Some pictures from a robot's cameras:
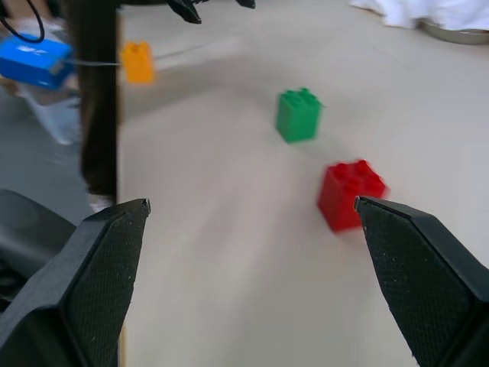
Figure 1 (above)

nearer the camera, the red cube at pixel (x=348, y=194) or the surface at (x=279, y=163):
red cube at pixel (x=348, y=194)
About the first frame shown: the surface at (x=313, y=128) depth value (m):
0.285
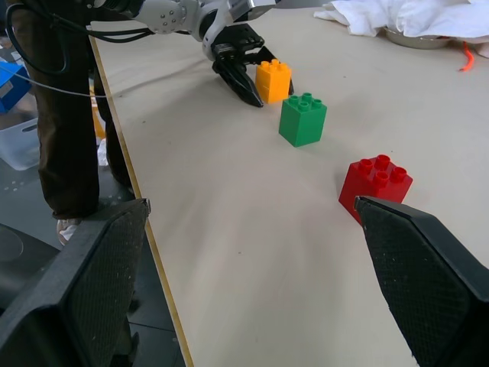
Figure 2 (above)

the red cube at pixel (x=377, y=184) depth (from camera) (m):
0.200
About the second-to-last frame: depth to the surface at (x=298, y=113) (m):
0.269
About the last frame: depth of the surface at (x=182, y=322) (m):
0.165
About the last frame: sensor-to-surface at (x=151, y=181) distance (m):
0.254
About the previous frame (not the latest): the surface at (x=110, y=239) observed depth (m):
0.073
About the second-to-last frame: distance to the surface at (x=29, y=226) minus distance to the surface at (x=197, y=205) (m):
0.142
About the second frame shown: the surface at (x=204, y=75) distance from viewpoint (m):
0.429
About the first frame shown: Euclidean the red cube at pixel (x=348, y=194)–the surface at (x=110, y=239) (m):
0.152
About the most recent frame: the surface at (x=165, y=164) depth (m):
0.273
